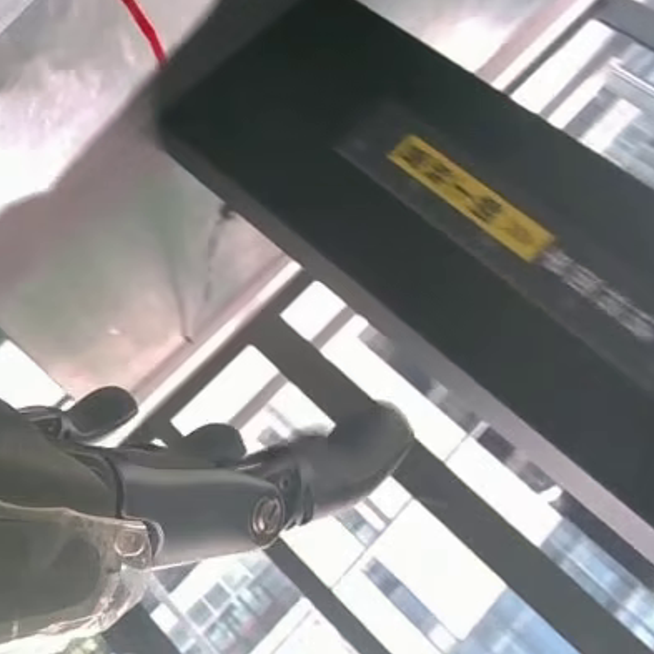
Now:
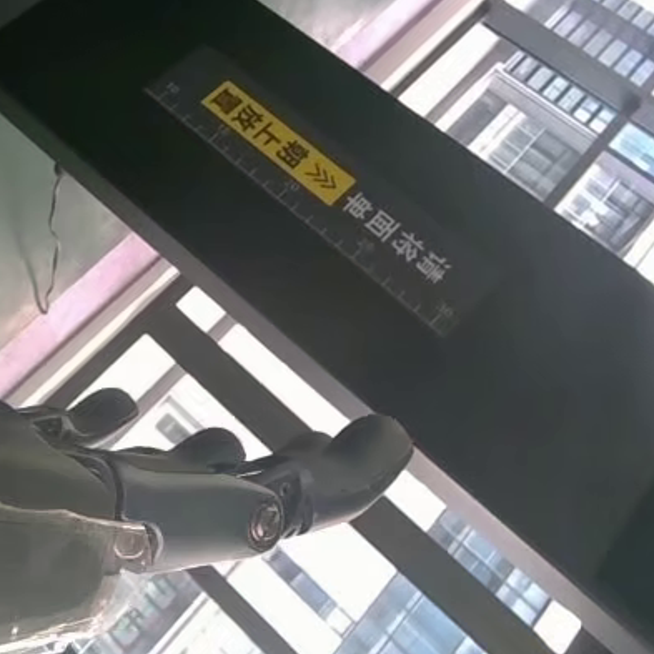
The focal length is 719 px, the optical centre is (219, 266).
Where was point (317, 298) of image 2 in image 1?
[521, 357]
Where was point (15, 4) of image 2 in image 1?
[203, 66]
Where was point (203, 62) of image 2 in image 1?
[389, 117]
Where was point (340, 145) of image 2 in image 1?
[534, 199]
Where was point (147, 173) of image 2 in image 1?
[341, 231]
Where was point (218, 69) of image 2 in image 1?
[404, 124]
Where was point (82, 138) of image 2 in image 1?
[275, 197]
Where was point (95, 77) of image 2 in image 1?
[282, 135]
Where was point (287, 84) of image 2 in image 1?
[473, 136]
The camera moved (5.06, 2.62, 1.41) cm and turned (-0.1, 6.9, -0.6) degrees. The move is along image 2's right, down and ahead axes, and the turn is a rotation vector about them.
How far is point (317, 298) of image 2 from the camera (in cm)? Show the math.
Match in image 1: (521, 357)
Lens distortion: small
Without the rotation = (521, 357) rotated by (0.1, -6.9, 0.6) degrees = (423, 355)
Shift in x = 423 − 317 = 106 px
Pixels from centre = 423 − 219 = 204 px
Depth = (focal length × move right − pixels from centre × move ahead) / shift = (719 × 5.06 − 204 × 1.41) / 106 = (3638.14 − 287.64) / 106 = 3350.5 / 106 = 31.6 cm
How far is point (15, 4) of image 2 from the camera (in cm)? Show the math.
Match in image 1: (203, 66)
Lens distortion: small
Without the rotation = (203, 66) rotated by (0.1, -6.9, 0.6) degrees = (118, 62)
Shift in x = 118 − 15 = 103 px
Pixels from centre = 118 − 219 = -101 px
Depth = (focal length × move right − pixels from centre × move ahead) / shift = (719 × 5.06 − (-101) × 1.41) / 103 = (3638.14 − (-142.41)) / 103 = 3780.55 / 103 = 36.7 cm
